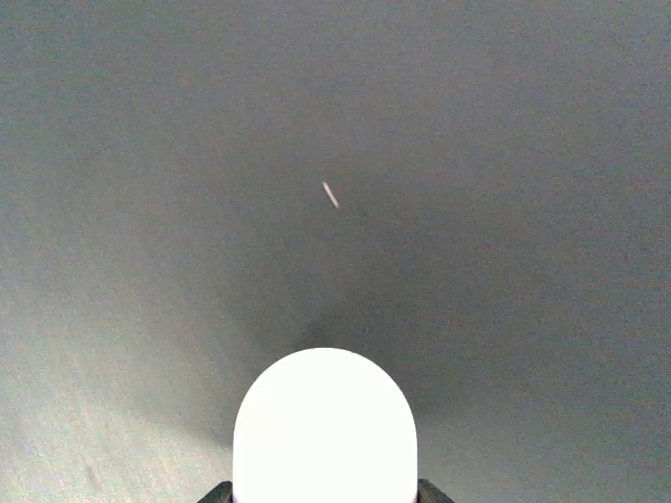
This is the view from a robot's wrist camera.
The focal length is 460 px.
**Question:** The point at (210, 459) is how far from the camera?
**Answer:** I'd estimate 122 millimeters.

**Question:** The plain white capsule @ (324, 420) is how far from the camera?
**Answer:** I'd estimate 88 millimeters.

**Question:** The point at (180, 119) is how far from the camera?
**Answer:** I'd estimate 127 millimeters.

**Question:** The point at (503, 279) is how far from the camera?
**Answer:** I'd estimate 135 millimeters.

